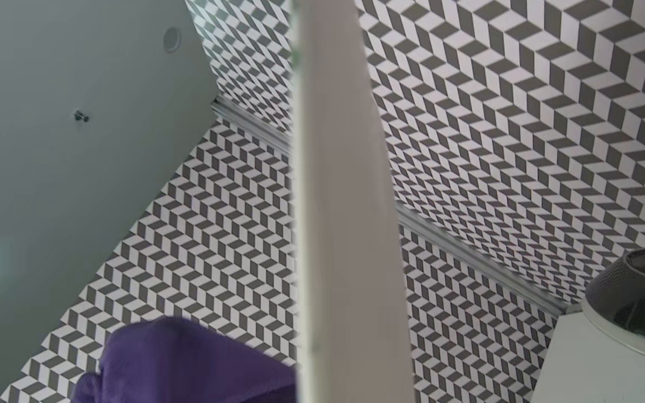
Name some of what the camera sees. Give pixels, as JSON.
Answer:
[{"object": "plate", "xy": [343, 242]}]

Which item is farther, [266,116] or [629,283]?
[266,116]

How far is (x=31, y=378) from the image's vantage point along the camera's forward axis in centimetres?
72.3

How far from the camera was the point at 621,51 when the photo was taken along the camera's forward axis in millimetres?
337

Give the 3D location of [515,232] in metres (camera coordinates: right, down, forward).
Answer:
(0.375, 0.055, 0.673)

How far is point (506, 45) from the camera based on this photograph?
15.93 inches

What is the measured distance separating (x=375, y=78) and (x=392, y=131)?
10.5 cm

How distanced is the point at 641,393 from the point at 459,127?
44.3 centimetres

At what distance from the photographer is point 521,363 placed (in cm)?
77.1

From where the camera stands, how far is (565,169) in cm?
48.6

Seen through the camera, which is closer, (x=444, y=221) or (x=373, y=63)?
(x=373, y=63)

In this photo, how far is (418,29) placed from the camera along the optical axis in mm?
458

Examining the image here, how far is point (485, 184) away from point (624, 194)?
20.1 cm

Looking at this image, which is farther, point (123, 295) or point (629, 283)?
point (123, 295)

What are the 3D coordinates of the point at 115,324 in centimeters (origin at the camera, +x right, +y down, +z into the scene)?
(-39.6, 22.8, 76.1)

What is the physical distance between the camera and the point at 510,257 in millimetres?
758

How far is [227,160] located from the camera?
89.3 centimetres

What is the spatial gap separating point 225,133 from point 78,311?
1.472ft
